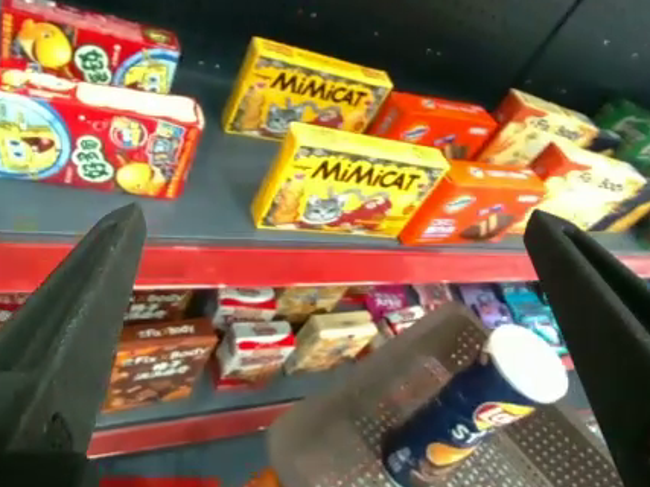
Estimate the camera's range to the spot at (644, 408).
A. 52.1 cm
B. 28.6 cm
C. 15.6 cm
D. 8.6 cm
D

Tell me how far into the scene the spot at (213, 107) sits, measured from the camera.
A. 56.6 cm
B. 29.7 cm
A

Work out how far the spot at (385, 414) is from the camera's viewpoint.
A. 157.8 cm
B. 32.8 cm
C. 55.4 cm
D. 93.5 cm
C

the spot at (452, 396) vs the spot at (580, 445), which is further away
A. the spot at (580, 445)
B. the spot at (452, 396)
A

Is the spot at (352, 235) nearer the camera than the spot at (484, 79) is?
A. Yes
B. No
A

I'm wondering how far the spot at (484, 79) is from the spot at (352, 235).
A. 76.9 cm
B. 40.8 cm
B

